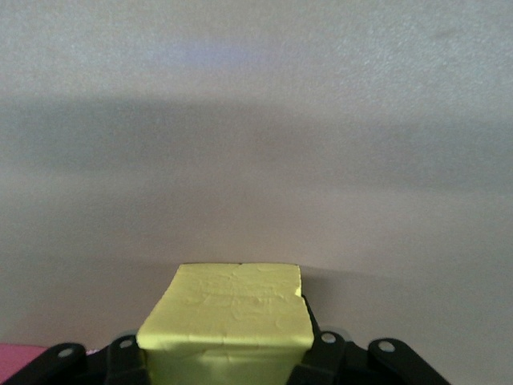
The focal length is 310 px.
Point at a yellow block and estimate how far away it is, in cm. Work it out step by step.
Location: (230, 324)
Edge pixels: (143, 324), (310, 324)
Size in pixels = 310 - 143 = 167 px
Physical size ≈ 6.0 cm
Depth = focal length * physical size / size in pixels = 310 * 6.0 / 167 = 11.1 cm
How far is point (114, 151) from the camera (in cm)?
14.5
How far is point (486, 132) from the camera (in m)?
0.133
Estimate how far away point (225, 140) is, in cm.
14.0
